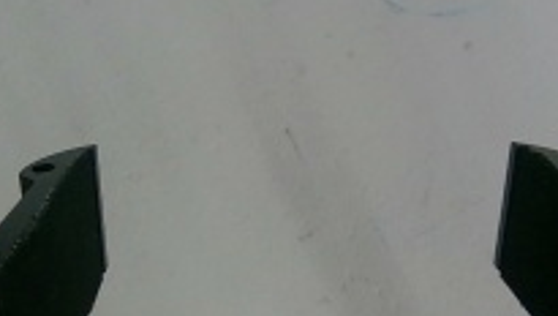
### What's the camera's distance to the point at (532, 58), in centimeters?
25.7

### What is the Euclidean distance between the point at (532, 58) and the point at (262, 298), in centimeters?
15.3

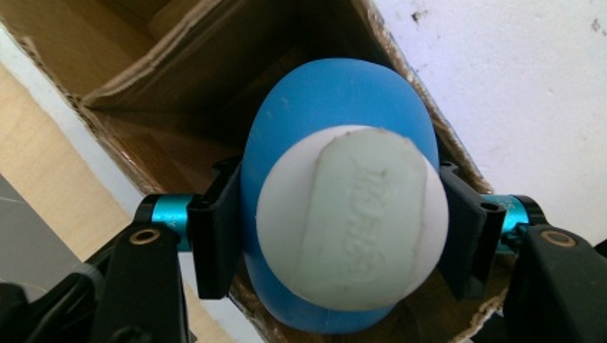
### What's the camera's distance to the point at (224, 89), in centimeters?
21.6

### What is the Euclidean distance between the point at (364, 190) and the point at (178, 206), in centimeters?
4.9

